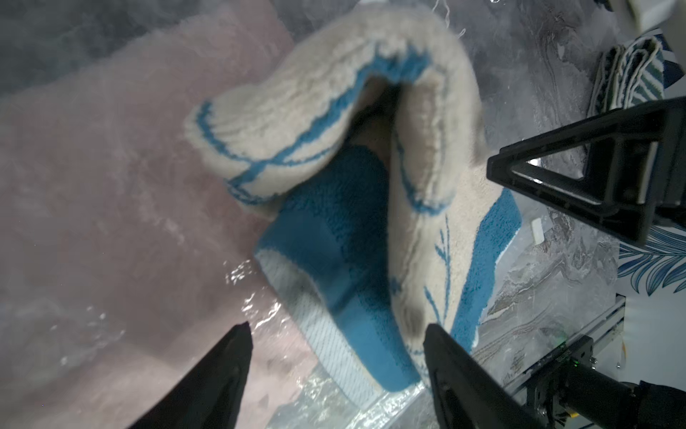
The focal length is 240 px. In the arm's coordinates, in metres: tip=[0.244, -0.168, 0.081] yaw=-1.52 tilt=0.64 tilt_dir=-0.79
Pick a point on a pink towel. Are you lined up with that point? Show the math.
Pink towel: at (112, 185)
Where the gripper would land if lowered vertically: (286, 281)
Gap right in the image ≈ -0.084 m
Gap up in the image ≈ 0.058 m
Image right, in the arm's axes = (cos(yaw), sin(yaw)) = (cos(-1.52), sin(-1.52)) = (0.051, -0.999)
Image up, in the arm's axes = (-sin(yaw), cos(yaw)) = (0.999, 0.051)
Move = gap right × image right + gap up × image up = -0.084 × (0.051, -0.999) + 0.058 × (0.999, 0.051) = (0.054, 0.087) m
Goal = tip + move = (0.244, -0.168) + (0.054, 0.087) = (0.298, -0.081) m
Distance to move = √(0.054² + 0.087²) = 0.102 m
Lined up (within 0.02 m)? 0.102 ≥ 0.02, so no
